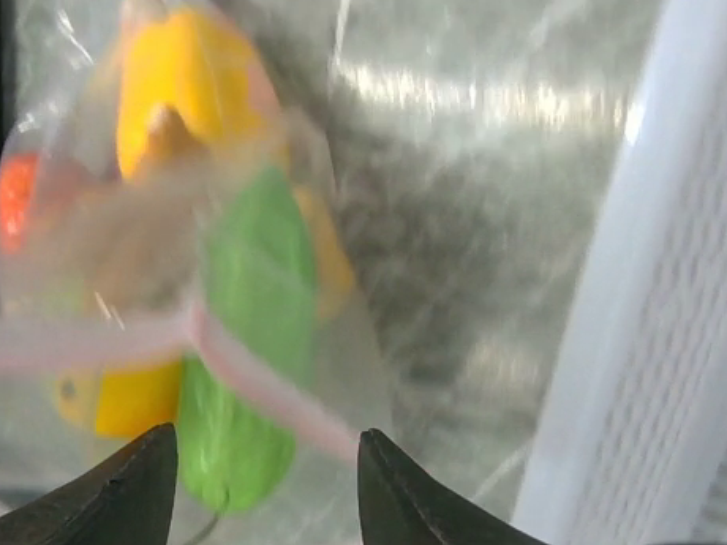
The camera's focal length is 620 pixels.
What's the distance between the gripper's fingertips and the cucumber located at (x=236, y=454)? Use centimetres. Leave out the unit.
7.8
